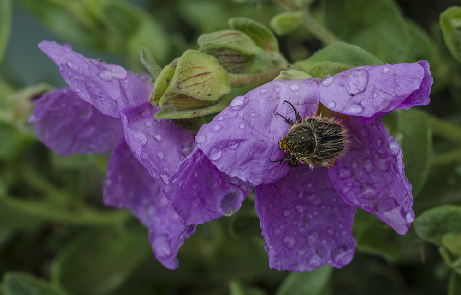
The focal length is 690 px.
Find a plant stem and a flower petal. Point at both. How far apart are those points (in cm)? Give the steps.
Plant stem: at (253, 78), depth ≈ 12.8 cm
Flower petal: at (144, 204), depth ≈ 14.1 cm
Difference in the image plane ≈ 3.3 cm
Depth difference = 14.1 - 12.8 = 1.3 cm
Distance = √(difference in the image plane² + depth difference²) = √(3.3² + 1.3²) = 3.5 cm
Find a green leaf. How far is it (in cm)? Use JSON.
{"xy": [339, 56], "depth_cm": 13.1}
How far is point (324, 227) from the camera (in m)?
0.126
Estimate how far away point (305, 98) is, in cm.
11.5
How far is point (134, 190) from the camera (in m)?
0.141
